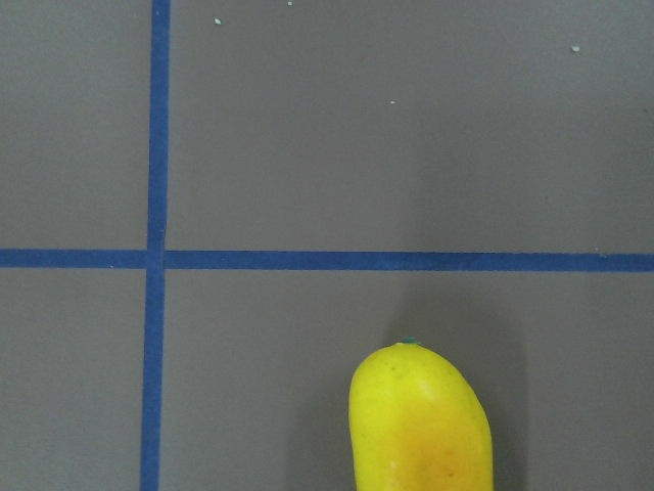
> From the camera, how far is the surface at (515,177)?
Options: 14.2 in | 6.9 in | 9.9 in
9.9 in
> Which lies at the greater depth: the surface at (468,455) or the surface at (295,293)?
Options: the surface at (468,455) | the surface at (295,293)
the surface at (295,293)
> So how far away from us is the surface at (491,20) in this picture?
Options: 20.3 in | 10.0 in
10.0 in
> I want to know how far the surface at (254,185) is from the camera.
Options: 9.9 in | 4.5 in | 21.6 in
9.9 in
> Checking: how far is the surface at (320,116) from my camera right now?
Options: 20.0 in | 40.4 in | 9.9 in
9.9 in
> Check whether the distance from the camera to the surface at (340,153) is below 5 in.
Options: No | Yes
No
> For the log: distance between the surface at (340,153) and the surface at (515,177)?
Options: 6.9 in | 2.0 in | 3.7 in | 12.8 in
3.7 in
